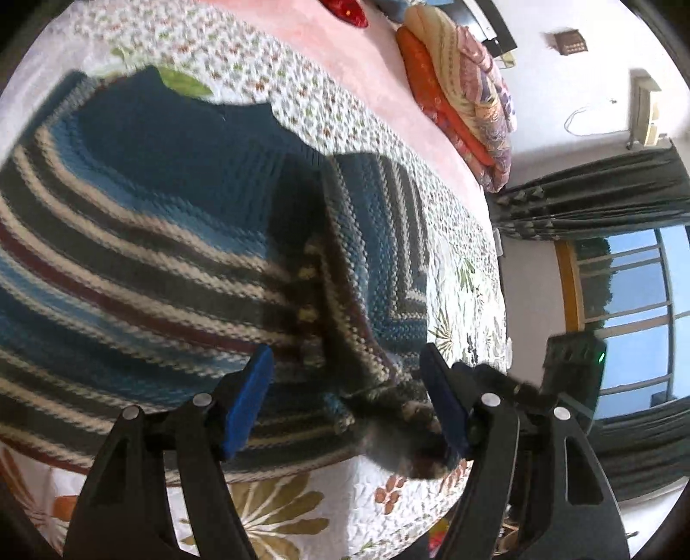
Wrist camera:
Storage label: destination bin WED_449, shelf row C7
1. Tell which is farther away: the spot at pixel [515, 226] or the spot at pixel [186, 142]. Answer in JSON.
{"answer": "spot at pixel [515, 226]"}
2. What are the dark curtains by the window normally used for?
They are used to block light and give privacy.
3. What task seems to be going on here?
Folding a sweater on a bed
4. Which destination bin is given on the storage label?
WED_449
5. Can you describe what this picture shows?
A gripper with blue-tipped fingers is over a partly folded striped knit sweater on a floral bedspread, with folded bedding, a window and dark curtains in the background.
